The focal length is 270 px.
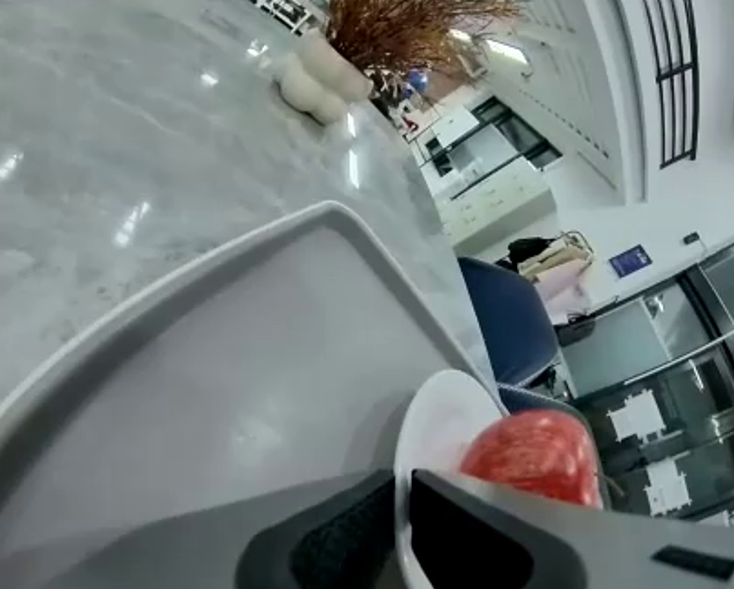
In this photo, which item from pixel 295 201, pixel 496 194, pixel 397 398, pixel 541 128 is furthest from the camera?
pixel 541 128

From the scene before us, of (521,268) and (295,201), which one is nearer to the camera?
(295,201)

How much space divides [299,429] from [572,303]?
336.9 cm

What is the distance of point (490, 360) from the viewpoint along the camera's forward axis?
0.614 m

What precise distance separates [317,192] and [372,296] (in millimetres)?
118

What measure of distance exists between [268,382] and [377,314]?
0.097m

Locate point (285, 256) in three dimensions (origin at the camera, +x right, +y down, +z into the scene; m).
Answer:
(-0.045, -0.022, 0.153)

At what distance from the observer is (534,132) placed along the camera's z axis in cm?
446.2

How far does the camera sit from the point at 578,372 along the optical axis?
2576mm

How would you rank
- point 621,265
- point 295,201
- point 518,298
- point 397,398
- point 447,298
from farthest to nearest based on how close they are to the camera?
point 621,265 → point 518,298 → point 447,298 → point 295,201 → point 397,398

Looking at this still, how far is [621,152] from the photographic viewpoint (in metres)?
2.097

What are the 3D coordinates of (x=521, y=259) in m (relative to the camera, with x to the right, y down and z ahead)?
(1.744, -0.441, 2.862)

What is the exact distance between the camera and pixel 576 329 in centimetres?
222.8

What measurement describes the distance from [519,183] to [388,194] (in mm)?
3893

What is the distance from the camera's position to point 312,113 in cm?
31.7

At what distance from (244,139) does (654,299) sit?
154.90 inches

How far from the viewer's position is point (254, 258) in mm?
128

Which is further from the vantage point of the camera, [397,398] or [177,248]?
[397,398]

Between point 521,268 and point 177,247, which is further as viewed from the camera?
point 521,268

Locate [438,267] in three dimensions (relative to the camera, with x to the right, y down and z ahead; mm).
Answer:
(102, -41, 392)

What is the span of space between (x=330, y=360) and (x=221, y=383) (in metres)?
0.058

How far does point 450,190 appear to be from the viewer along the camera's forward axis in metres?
4.430

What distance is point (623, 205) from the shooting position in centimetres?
258.9
